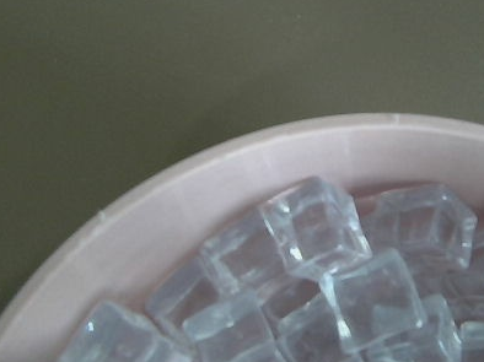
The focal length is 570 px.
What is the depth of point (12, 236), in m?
0.220
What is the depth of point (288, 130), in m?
0.126
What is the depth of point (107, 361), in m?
0.156
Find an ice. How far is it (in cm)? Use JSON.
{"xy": [372, 296], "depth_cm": 16.8}
